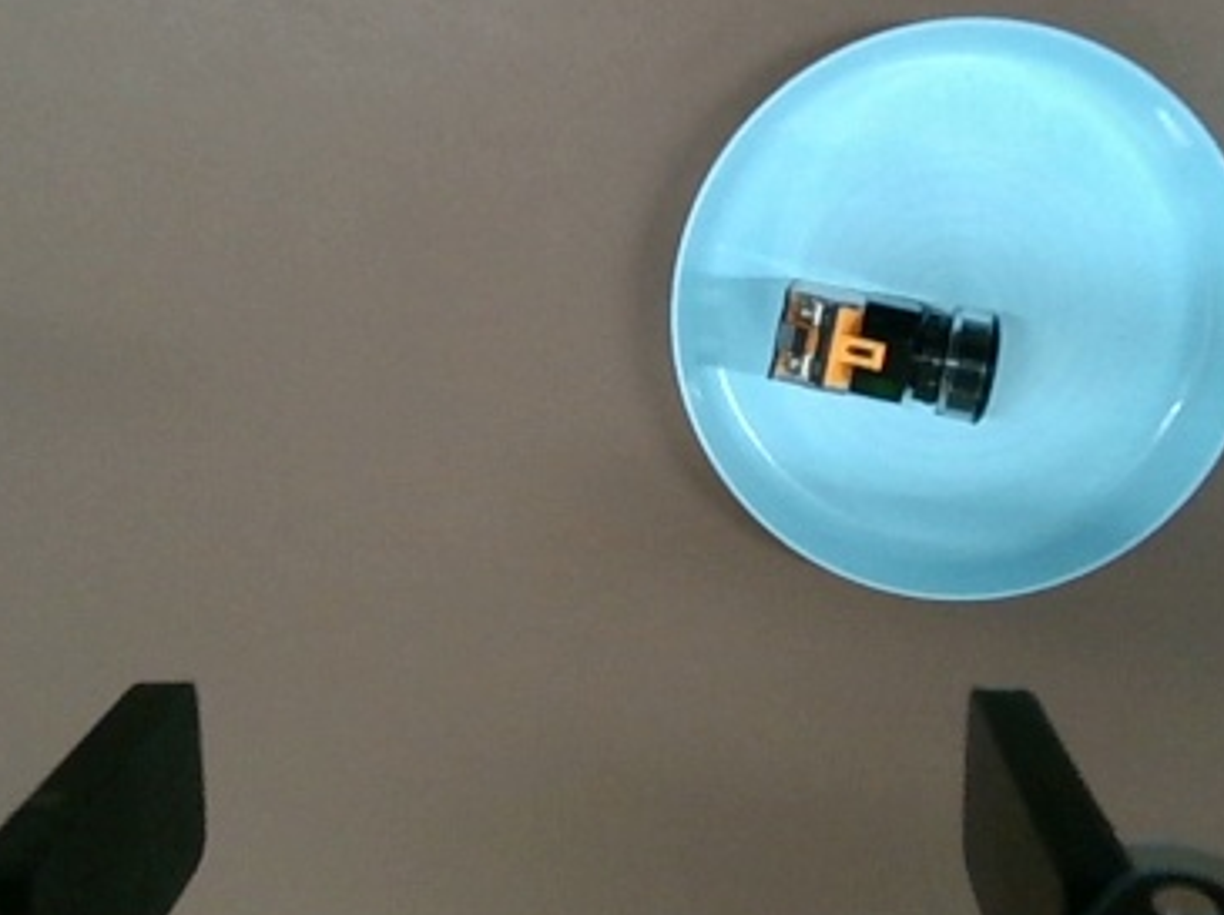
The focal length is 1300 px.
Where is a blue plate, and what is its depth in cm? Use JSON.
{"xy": [1000, 169], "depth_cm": 41.9}
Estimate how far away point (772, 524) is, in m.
0.42
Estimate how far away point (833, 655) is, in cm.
44.5
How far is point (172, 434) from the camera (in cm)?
44.0
